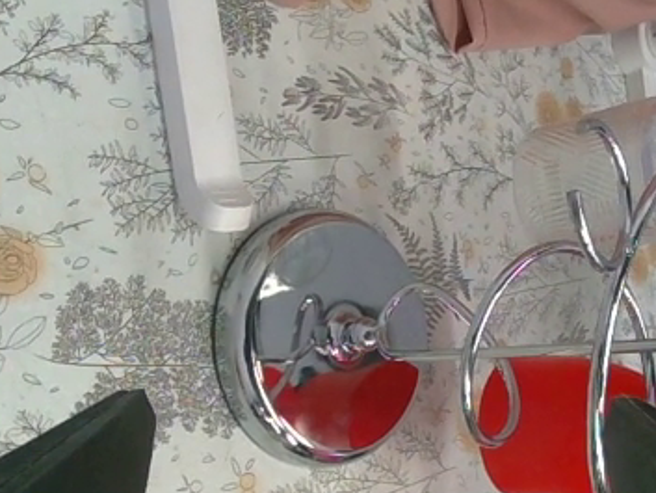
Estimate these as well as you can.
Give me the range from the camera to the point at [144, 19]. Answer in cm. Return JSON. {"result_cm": 41.6}
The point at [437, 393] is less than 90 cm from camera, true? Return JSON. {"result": true}
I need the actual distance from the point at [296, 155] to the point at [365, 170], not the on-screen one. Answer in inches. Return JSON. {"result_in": 2.2}
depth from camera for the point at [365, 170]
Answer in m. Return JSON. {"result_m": 0.508}
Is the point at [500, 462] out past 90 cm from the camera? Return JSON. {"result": false}
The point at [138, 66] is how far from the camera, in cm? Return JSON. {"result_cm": 41.1}
